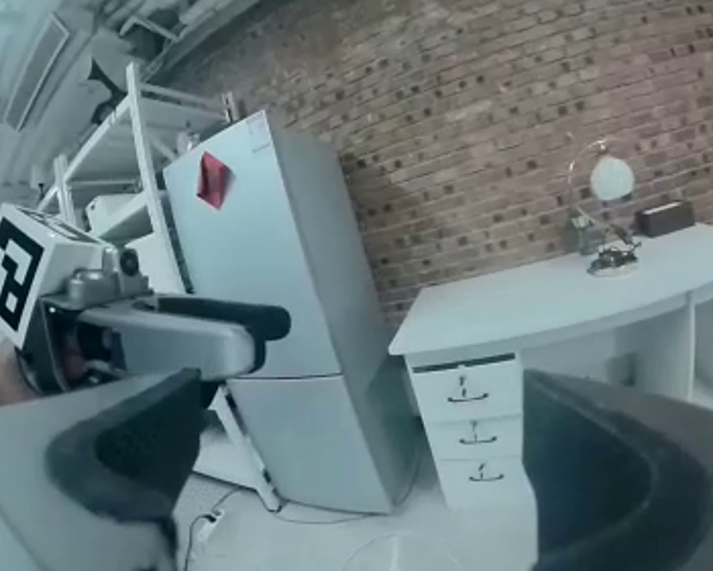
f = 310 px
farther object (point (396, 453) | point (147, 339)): Point (396, 453)
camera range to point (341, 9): 1120 mm
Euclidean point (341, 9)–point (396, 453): 2036 mm
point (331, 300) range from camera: 990 mm
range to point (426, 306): 1133 mm
